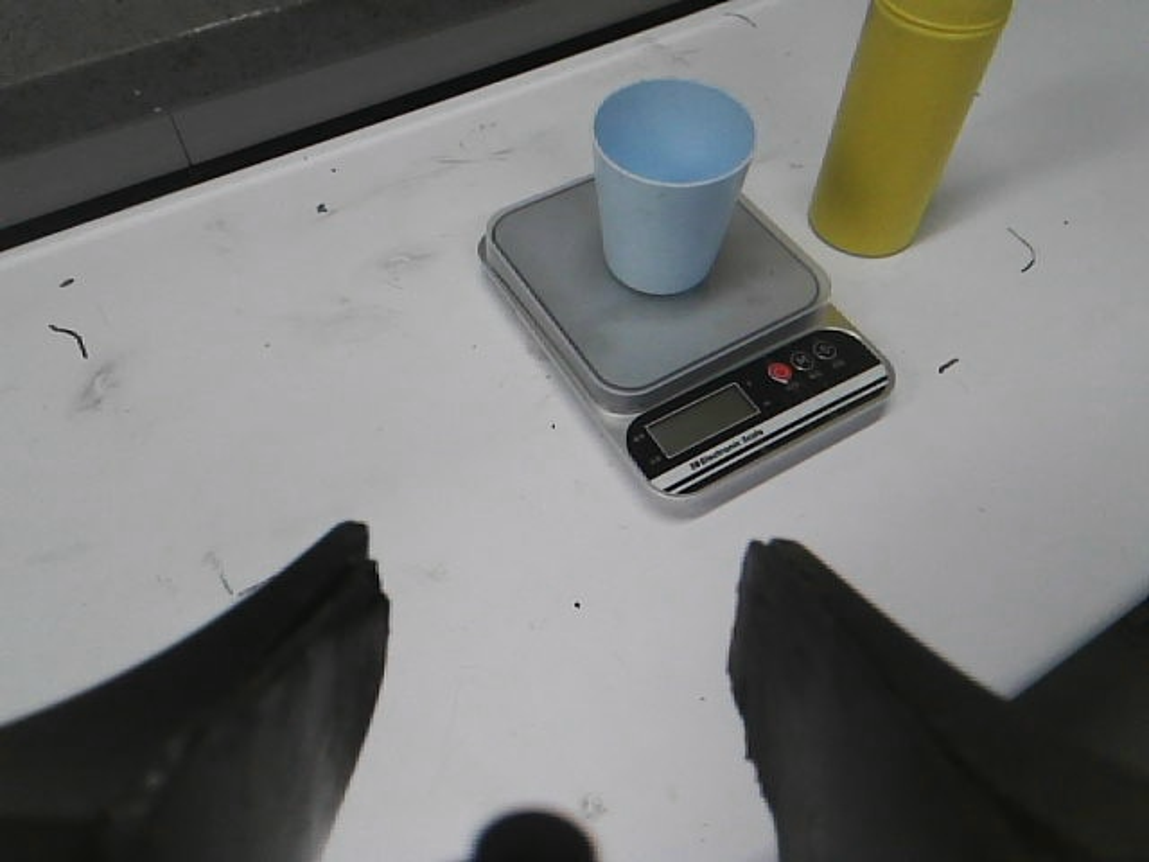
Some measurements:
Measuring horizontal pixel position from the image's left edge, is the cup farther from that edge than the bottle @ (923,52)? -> No.
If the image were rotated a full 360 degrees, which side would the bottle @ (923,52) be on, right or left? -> Right.
